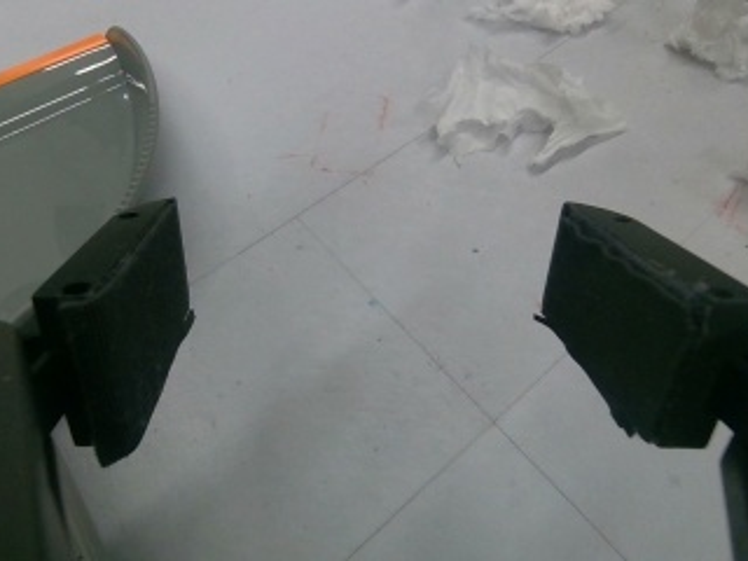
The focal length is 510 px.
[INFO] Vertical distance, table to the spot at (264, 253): 0.000 m
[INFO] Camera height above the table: 0.144 m
